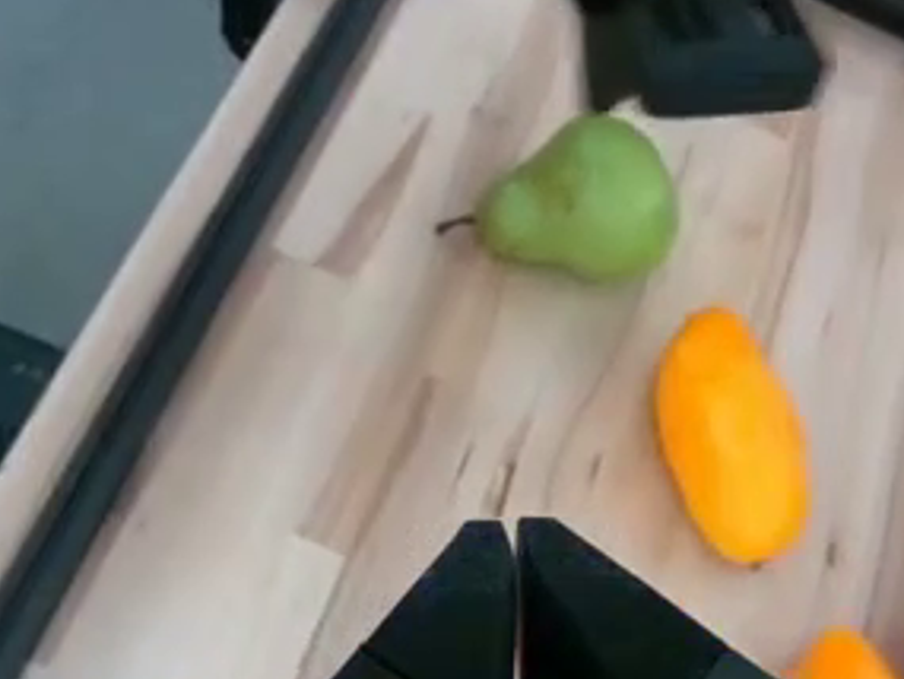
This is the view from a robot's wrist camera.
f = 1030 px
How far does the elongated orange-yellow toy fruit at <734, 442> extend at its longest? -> 10 centimetres.
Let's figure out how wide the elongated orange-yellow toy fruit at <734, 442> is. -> 6 centimetres.
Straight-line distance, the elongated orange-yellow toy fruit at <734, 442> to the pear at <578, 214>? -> 12 centimetres.
